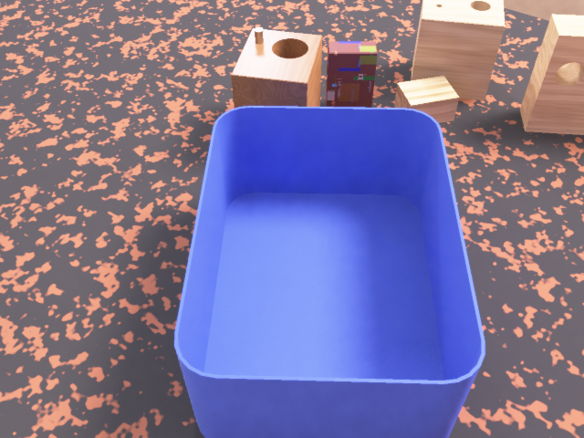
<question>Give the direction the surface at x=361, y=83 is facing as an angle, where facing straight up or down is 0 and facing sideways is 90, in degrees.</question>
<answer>90°.</answer>
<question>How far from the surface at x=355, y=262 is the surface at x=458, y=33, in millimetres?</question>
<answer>216 mm.</answer>
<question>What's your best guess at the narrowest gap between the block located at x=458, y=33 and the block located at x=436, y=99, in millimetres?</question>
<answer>4 mm.</answer>
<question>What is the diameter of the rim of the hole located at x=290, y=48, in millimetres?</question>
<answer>28 mm.</answer>
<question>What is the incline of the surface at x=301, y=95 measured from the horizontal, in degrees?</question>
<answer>90°.</answer>
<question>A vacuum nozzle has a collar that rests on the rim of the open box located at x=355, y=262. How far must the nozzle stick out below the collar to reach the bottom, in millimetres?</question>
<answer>79 mm.</answer>
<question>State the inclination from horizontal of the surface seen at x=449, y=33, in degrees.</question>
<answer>90°.</answer>
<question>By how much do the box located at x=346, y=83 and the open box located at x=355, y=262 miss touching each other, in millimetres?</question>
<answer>96 mm.</answer>
